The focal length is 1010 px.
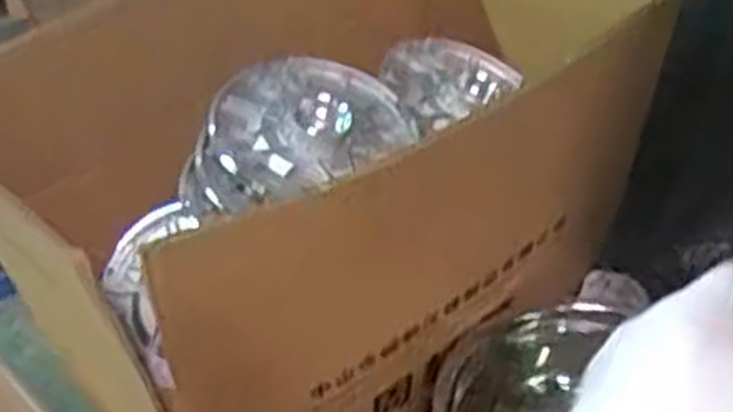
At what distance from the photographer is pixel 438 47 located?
30.50 inches

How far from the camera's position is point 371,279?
672 millimetres

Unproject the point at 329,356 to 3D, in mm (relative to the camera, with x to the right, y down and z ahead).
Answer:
(-25, 104, 692)

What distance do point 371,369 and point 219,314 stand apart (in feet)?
0.555

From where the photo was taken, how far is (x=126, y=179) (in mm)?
833

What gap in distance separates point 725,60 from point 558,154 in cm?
19.6

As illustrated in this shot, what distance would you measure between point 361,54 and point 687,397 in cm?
59.3

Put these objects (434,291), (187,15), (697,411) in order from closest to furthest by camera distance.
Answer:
(697,411) → (434,291) → (187,15)

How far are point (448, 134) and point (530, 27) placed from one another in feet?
0.762

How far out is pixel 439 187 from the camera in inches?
26.20

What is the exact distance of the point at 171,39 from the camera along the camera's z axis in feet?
2.659

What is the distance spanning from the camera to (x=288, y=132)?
2.167 ft

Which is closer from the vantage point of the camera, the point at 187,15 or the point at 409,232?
the point at 409,232

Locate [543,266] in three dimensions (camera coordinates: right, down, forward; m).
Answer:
(0.142, 0.049, 0.811)

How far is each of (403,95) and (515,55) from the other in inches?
6.87

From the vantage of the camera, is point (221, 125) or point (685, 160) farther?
point (685, 160)

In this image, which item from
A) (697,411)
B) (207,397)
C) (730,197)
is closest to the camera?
(697,411)

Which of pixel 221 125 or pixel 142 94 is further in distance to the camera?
pixel 142 94

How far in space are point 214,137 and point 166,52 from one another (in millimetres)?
189

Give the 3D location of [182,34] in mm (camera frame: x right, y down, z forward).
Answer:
(-147, -137, 816)

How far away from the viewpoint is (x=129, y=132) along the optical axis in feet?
2.695

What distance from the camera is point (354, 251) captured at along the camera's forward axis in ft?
2.104

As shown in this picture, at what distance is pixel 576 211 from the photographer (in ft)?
2.671
